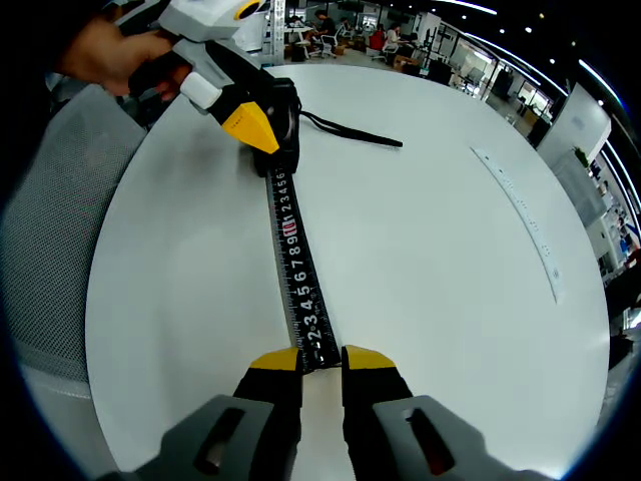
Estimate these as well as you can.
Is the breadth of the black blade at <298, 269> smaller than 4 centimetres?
yes
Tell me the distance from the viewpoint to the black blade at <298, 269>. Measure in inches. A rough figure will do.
Around 6 inches.
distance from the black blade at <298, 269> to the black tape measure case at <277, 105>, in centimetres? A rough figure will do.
approx 13 centimetres
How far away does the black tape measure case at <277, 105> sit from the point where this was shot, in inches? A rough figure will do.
6 inches.
